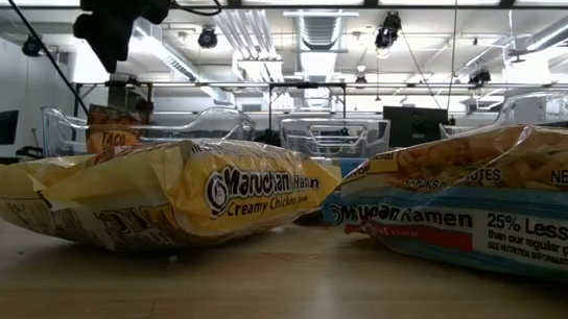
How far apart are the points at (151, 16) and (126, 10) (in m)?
0.080
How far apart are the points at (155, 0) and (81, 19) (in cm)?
11.4
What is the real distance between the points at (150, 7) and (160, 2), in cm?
1.7
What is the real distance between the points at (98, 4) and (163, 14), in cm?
10.8
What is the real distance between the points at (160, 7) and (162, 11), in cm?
1.0
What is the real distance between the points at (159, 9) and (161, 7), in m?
0.007
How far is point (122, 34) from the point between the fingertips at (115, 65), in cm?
4.8
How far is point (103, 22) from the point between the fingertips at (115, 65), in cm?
6.2
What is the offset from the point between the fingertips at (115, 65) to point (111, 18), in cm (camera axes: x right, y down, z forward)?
1.4, -5.4, -3.4
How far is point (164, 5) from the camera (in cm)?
51.6
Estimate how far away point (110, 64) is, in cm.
49.6
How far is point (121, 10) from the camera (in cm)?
45.4
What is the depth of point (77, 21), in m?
0.502
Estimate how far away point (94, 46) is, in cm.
48.9
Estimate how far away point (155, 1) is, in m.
0.506
